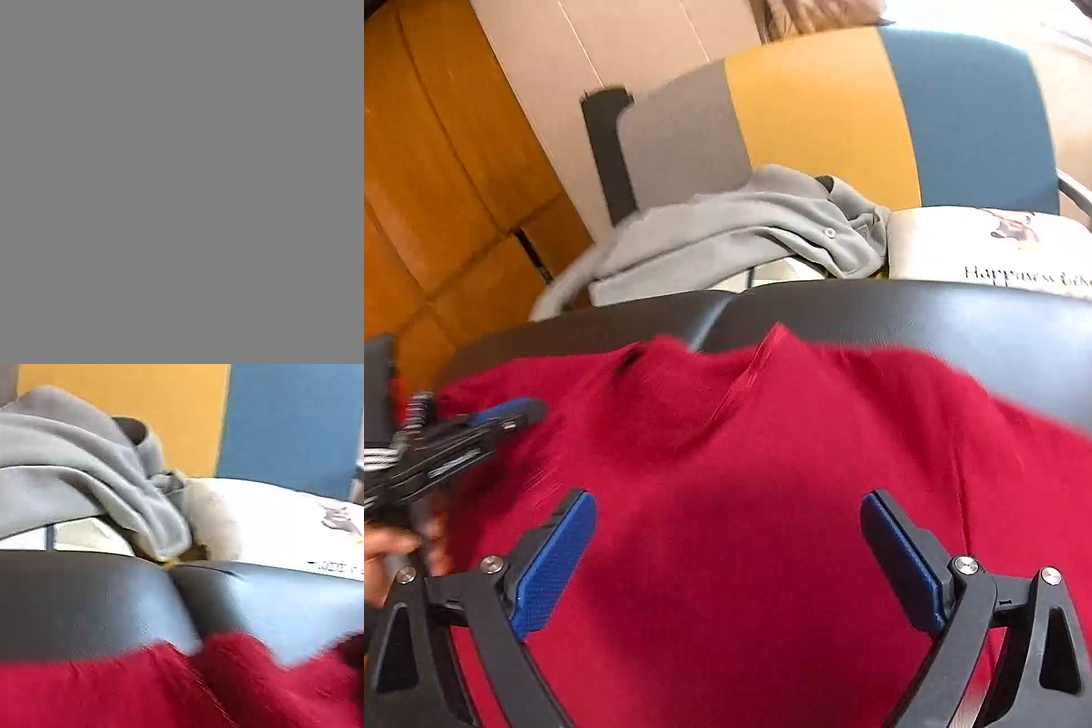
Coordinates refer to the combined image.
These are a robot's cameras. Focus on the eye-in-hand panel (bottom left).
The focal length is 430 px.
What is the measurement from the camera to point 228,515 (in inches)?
26.63

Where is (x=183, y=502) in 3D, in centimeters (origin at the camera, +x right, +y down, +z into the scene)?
(0.5, -7.4, 73.0)

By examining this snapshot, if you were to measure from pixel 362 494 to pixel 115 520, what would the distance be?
2.319ft

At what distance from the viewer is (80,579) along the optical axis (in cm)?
27.2

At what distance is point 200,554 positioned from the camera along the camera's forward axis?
0.677 m

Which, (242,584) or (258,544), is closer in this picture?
(242,584)

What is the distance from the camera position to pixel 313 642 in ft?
0.922

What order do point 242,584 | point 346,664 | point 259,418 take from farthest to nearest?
point 259,418 > point 242,584 > point 346,664

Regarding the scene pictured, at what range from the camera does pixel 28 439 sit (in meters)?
0.548

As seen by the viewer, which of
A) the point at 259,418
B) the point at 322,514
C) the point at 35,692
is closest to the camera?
the point at 35,692

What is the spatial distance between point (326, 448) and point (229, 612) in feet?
2.499

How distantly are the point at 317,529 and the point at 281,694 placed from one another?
0.556 m

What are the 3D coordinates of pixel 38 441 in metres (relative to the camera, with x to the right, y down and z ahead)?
(-0.183, -0.147, 0.549)

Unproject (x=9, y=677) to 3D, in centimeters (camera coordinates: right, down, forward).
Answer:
(-6.3, 4.7, 14.3)

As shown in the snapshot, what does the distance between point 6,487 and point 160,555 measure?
0.794ft

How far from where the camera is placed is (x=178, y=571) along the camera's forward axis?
1.042 ft

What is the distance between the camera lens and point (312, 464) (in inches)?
36.45

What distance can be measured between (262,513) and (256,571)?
0.357m

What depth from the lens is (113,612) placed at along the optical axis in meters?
0.252

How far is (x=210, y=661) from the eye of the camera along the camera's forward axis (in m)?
0.174

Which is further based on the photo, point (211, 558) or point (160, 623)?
point (211, 558)

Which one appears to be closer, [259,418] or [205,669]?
[205,669]

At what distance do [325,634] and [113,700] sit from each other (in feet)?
0.641
